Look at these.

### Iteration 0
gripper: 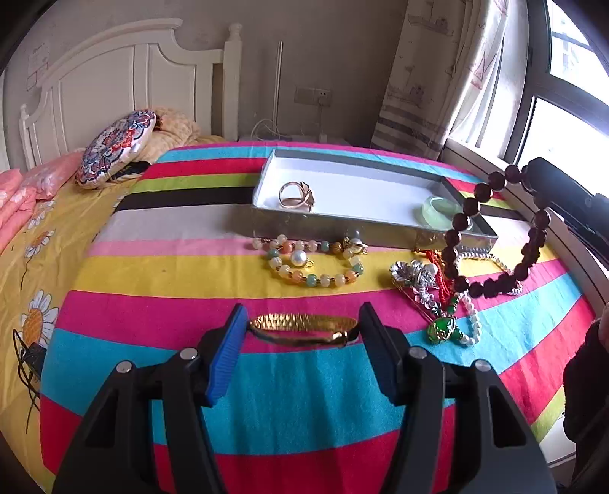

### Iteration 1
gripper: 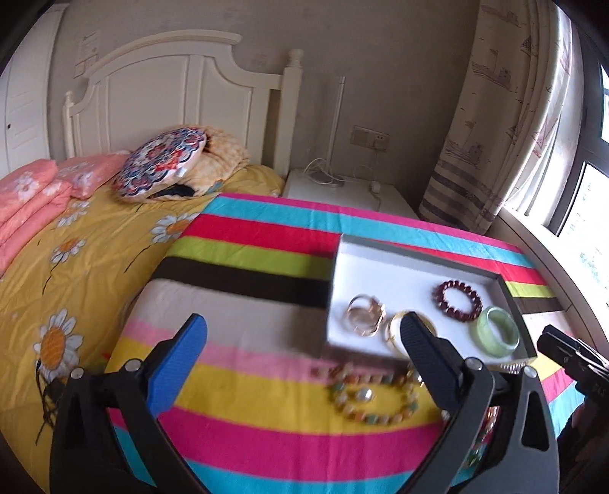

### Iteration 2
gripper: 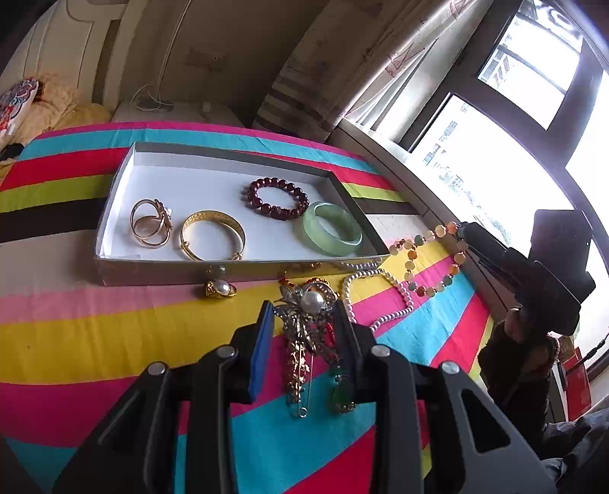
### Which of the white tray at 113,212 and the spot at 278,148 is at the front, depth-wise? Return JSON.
{"value": "white tray at 113,212"}

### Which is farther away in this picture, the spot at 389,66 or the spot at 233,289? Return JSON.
{"value": "spot at 389,66"}

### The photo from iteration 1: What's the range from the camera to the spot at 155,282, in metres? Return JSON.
{"value_m": 0.238}

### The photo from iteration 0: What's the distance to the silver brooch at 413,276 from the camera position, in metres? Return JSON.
{"value_m": 0.181}

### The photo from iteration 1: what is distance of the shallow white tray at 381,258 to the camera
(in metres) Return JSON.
{"value_m": 0.317}

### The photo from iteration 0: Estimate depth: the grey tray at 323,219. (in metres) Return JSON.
{"value_m": 0.204}

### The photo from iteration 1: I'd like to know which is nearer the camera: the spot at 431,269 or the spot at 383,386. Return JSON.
{"value": "spot at 383,386"}

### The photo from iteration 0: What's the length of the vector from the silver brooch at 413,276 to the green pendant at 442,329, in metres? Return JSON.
{"value_m": 0.051}

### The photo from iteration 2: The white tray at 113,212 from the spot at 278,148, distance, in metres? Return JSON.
{"value_m": 0.328}

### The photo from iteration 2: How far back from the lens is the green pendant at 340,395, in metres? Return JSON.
{"value_m": 0.156}

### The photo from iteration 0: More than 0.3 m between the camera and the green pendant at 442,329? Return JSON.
{"value": false}

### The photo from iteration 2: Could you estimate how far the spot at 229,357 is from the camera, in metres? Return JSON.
{"value_m": 0.074}

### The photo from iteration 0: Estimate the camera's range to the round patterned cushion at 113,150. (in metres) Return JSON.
{"value_m": 0.510}

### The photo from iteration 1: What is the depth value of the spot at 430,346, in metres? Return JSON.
{"value_m": 0.080}

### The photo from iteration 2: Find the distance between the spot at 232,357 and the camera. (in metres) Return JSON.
{"value_m": 0.075}

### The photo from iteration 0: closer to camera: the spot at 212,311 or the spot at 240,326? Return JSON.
{"value": "spot at 240,326"}

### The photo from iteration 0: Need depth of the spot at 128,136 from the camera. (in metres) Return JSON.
{"value_m": 0.529}

